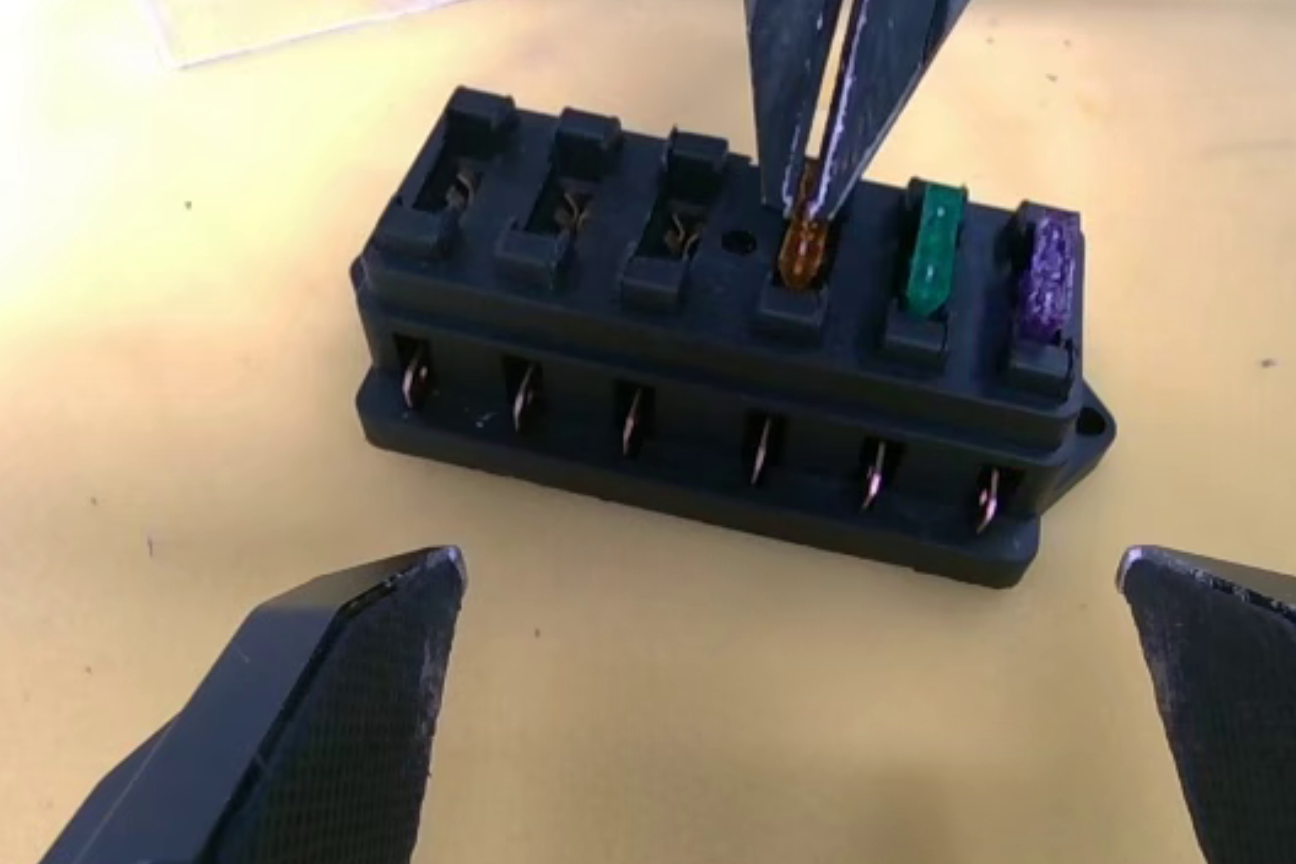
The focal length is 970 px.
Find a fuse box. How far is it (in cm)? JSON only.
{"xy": [725, 332], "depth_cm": 11.5}
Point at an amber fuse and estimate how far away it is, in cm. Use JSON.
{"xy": [803, 244], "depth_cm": 11.4}
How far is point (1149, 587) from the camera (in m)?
0.096
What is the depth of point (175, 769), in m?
0.061
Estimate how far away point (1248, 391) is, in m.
0.144
